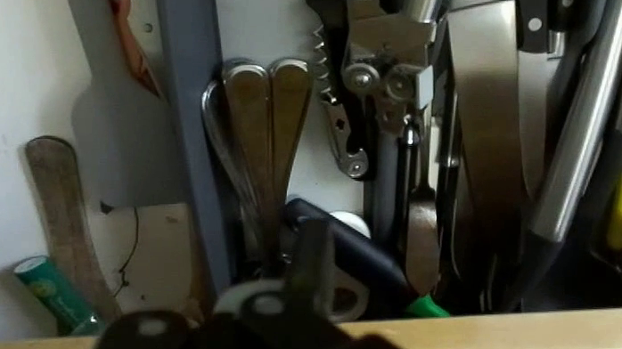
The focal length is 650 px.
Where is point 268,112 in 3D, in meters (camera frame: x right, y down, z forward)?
(-0.024, -0.036, 0.383)

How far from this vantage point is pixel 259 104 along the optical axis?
14.90 inches

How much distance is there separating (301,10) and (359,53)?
1.58 inches

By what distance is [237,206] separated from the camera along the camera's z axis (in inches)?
16.59

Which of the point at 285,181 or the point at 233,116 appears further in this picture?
the point at 285,181

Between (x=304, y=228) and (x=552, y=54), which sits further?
(x=552, y=54)

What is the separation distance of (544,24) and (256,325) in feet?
0.964

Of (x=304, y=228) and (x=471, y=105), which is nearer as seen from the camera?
(x=304, y=228)

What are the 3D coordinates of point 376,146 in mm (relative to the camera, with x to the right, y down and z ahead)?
(40, -17, 397)

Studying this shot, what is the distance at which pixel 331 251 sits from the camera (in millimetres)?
153

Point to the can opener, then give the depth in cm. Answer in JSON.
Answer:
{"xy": [391, 37], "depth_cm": 33.5}

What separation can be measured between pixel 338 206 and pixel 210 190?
0.087m

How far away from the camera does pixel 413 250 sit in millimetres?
431

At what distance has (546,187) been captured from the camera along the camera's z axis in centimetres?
39.4

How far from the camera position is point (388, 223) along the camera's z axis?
429mm

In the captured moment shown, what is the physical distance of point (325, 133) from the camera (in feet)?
1.313

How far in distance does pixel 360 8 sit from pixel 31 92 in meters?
0.194

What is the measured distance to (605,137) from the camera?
38.3 centimetres
